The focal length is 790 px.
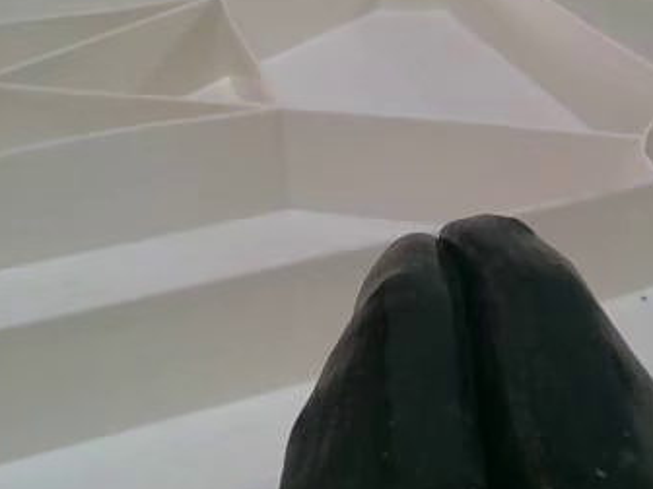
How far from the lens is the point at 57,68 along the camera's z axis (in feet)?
0.870

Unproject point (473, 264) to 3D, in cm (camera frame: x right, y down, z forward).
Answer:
(1.4, 0.2, 7.6)

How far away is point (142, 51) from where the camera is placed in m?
0.288

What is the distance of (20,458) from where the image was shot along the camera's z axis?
0.168m

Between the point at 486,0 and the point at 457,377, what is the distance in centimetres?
29.1

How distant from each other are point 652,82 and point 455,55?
117 millimetres

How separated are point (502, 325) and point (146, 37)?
24.9 centimetres

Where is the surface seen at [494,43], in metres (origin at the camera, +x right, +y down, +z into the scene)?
(0.072, -0.086, 0.323)

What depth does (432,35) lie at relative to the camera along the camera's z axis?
341 millimetres

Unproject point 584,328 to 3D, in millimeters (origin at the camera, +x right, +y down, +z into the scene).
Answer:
(23, 8, 69)

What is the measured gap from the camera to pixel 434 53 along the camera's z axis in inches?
12.99

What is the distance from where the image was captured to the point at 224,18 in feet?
1.013

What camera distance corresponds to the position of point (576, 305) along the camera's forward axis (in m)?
0.073

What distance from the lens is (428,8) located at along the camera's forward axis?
360mm

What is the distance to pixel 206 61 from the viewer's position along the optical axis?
0.310 meters
